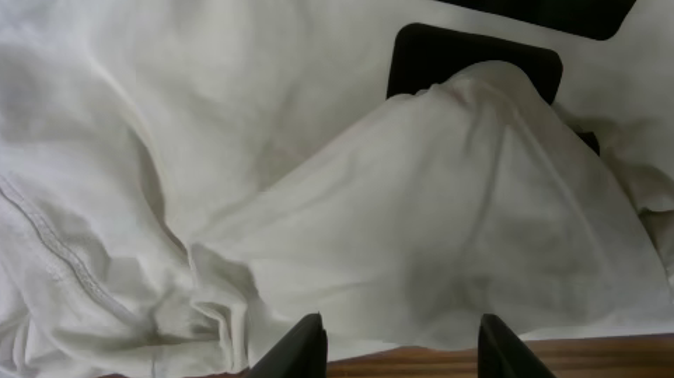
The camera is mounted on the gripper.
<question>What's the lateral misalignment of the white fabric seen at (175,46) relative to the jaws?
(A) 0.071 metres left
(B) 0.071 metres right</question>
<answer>(A)</answer>
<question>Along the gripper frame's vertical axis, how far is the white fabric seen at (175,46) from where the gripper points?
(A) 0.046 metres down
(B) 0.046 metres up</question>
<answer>(B)</answer>
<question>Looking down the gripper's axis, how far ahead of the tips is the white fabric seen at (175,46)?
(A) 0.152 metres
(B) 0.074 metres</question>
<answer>(B)</answer>
